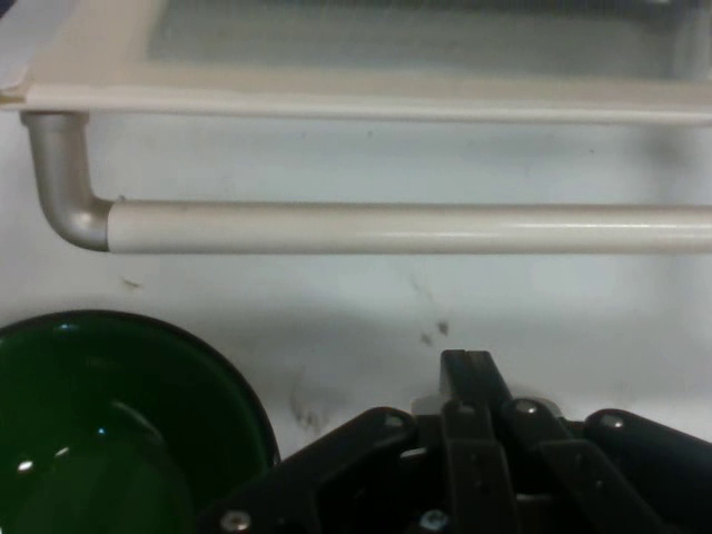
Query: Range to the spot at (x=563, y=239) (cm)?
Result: 25.0 centimetres.
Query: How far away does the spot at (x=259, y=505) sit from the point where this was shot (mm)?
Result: 104 millimetres.
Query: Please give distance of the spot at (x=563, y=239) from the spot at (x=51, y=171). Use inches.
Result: 7.0 inches.
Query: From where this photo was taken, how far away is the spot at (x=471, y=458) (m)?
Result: 0.111 metres.
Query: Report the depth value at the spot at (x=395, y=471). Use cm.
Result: 12.9 centimetres.
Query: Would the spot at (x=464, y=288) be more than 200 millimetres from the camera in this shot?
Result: Yes.
